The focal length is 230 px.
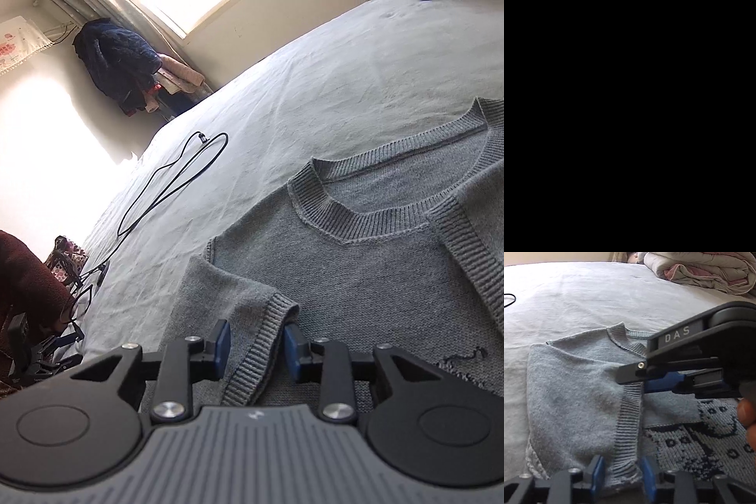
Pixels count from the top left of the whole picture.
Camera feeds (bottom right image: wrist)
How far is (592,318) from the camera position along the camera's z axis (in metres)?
0.409

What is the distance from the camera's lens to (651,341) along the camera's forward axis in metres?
0.159

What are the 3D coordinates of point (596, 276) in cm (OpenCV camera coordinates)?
(-12.4, -39.7, 80.1)

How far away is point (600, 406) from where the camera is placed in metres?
0.196

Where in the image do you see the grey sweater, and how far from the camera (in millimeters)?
[577,406], 193 millimeters

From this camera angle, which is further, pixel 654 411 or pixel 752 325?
pixel 654 411

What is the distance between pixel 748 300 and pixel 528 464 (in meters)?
1.044

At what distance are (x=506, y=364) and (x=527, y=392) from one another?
8.4 centimetres

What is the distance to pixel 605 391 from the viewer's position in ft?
0.689

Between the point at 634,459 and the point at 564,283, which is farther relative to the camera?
the point at 564,283

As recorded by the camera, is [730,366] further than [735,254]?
No

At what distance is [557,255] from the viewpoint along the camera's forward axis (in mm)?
1986

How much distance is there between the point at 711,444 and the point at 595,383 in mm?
124

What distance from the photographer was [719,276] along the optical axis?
91.8 cm

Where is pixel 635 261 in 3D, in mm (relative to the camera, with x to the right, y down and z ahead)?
(56, -1033, 1795)

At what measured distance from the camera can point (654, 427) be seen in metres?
0.195

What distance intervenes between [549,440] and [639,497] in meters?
0.077

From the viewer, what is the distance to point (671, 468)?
0.523 feet
